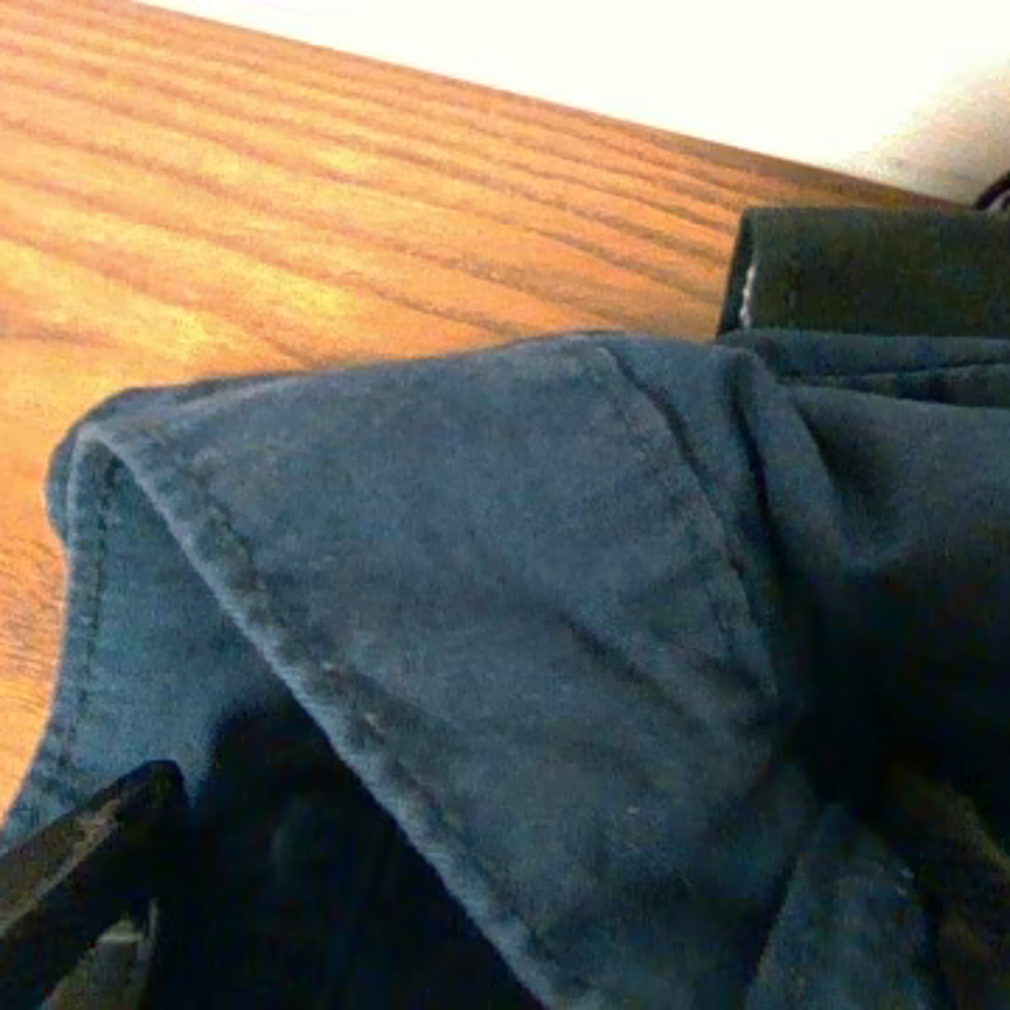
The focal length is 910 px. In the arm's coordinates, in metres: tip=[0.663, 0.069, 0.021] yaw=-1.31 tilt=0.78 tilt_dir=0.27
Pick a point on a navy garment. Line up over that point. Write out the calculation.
Navy garment: pixel (565, 646)
Going straight down, the gripper lands at: (525, 835)
Gap right in the picture: about 0.003 m
Gap up in the picture: about 0.016 m
Picture right, in the arm's axes = (cos(yaw), sin(yaw)) = (cos(-1.31), sin(-1.31)) = (0.258, -0.966)
Picture up, in the arm's axes = (-sin(yaw), cos(yaw)) = (0.966, 0.258)
Move = gap right * picture right + gap up * picture up = 0.003 * (0.258, -0.966) + 0.016 * (0.966, 0.258) = (0.016, 0.001) m
Target = tip + move = (0.663, 0.069) + (0.016, 0.001) = (0.679, 0.070) m
Distance to move = sqrt(0.016^2 + 0.001^2) = 0.016 m
Lined up before the move (within 0.02 m)? 0.016 < 0.02, so yes
